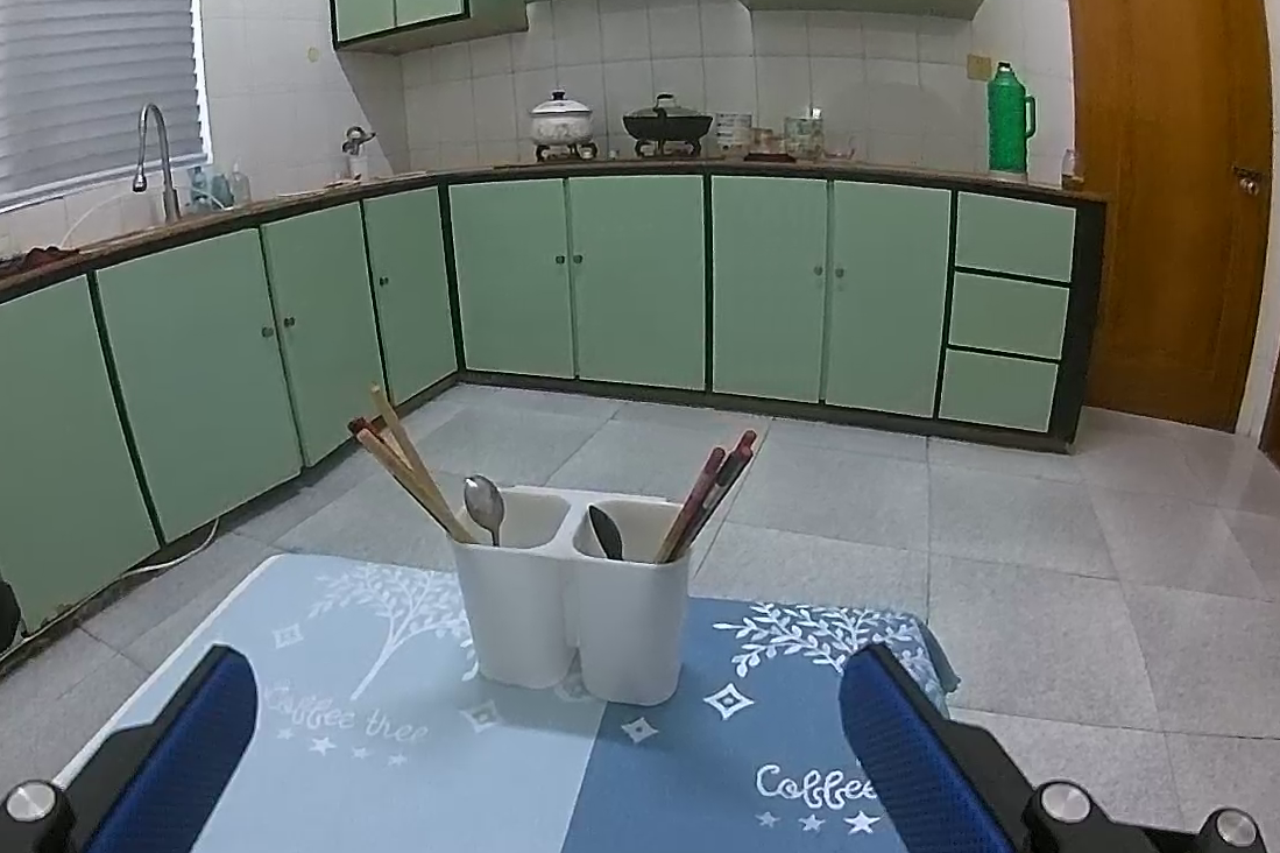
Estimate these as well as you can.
<question>What's the depth of the metal spoon @ [479, 495] in this frame?</question>
<answer>48.0 cm</answer>
<question>What's the minimum gripper opening that fits around the white two-compartment utensil holder @ [544, 600]?</question>
<answer>14.3 cm</answer>
